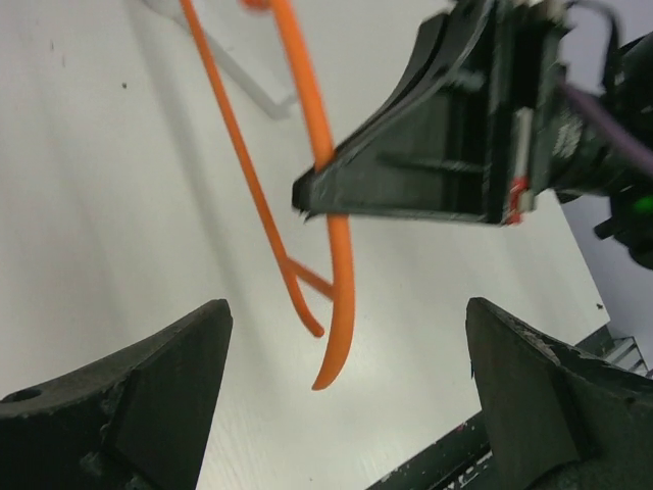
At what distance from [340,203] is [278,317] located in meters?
0.267

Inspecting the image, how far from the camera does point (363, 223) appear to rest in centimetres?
52.1

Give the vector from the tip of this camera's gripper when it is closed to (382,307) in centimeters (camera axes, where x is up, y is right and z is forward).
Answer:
(-5.2, 5.6, 34.4)

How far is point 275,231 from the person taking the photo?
43.6 centimetres

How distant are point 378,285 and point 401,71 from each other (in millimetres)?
364

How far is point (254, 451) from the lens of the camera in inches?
14.46

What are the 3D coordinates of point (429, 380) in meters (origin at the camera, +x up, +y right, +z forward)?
(-0.154, 0.117, 0.494)

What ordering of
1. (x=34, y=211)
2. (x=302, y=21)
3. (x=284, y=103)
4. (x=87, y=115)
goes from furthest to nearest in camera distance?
(x=302, y=21), (x=284, y=103), (x=87, y=115), (x=34, y=211)

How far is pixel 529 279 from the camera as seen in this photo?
2.206 ft

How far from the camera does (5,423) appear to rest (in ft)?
0.176

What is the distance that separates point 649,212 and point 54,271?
1.299 ft

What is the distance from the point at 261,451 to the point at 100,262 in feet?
0.661

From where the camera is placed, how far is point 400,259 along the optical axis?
0.535m

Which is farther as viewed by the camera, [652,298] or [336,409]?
[652,298]

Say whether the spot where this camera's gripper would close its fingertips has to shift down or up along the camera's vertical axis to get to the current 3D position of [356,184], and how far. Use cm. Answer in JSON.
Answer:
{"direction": "up", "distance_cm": 4.3}

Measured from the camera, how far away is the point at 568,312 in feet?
2.309

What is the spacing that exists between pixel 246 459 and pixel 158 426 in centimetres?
30.3

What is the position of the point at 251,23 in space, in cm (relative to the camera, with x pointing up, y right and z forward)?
(26.6, -9.0, 53.5)

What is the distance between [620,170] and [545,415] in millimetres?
199

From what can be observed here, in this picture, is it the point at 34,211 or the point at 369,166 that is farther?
the point at 34,211

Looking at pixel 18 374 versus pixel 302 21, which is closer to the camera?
pixel 18 374

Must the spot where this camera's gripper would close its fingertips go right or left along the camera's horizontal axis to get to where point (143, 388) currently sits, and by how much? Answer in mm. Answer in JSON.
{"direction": "left", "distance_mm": 42}

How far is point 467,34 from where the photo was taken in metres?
0.179

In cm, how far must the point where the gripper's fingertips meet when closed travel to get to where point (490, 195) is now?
8.3

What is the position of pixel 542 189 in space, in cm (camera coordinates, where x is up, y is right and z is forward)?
(2.4, 9.3, 18.3)

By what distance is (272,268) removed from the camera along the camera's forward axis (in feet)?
1.429

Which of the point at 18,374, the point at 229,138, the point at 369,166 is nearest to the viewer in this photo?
the point at 369,166
